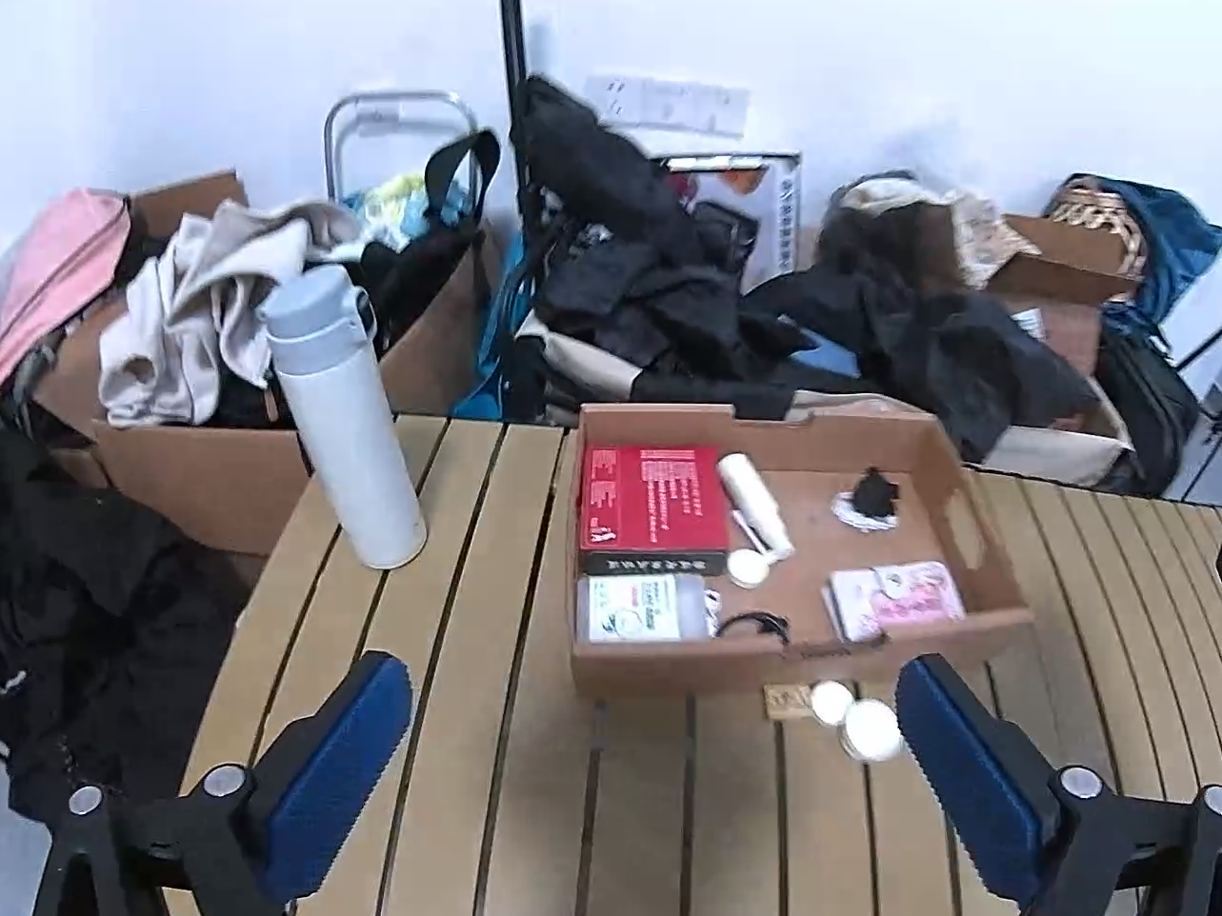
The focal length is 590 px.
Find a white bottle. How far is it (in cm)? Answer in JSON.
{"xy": [313, 319], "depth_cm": 26.8}
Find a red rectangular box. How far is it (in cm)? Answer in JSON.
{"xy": [652, 504], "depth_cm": 43.0}
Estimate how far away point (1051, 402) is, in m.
0.504
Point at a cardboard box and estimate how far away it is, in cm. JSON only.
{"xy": [816, 456], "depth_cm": 50.3}
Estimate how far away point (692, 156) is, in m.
0.761
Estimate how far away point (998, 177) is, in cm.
76.9
